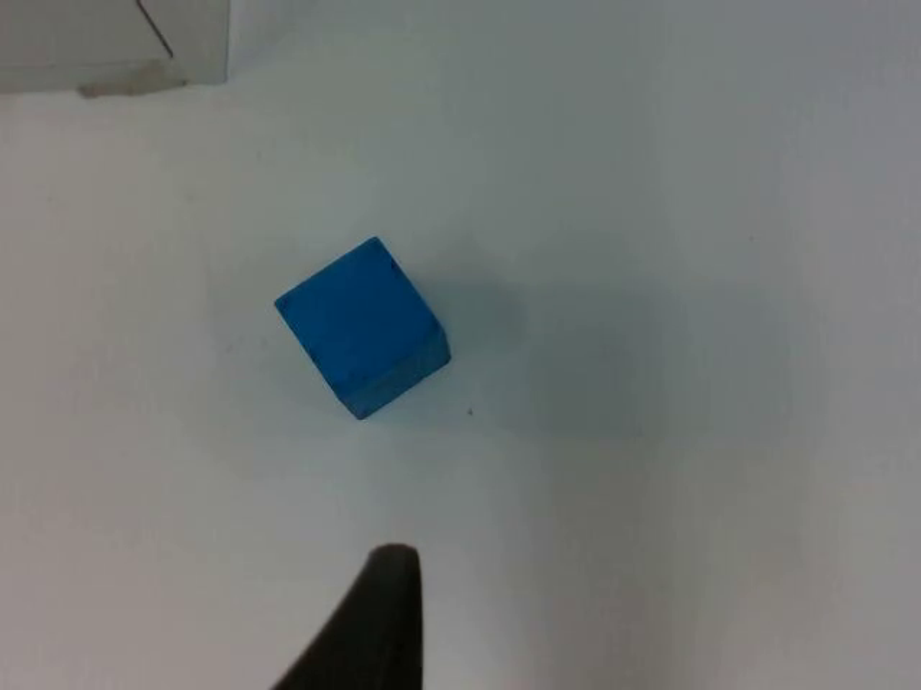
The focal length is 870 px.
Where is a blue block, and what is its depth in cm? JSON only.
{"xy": [360, 316], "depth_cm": 34.0}
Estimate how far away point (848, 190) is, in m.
0.39
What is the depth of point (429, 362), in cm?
36.4
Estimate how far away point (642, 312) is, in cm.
38.4
